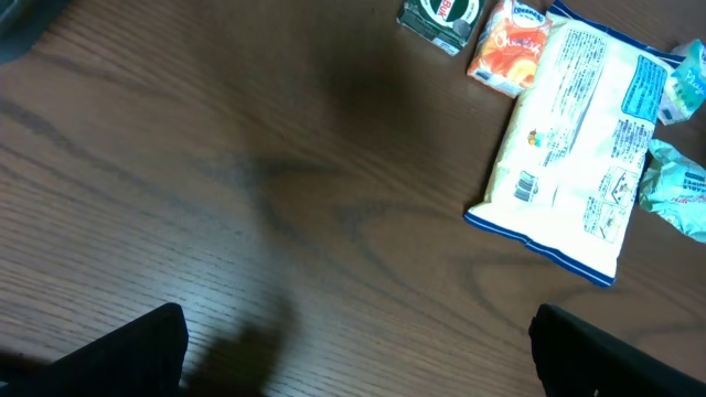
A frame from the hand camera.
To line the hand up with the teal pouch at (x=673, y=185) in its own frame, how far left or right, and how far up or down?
29.4 cm to the right, 6.1 cm down.
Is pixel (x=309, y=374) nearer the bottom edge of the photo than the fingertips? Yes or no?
Yes.
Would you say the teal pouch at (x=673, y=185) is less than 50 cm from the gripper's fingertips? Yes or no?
Yes.
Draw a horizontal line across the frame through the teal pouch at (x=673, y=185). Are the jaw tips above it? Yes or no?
No.
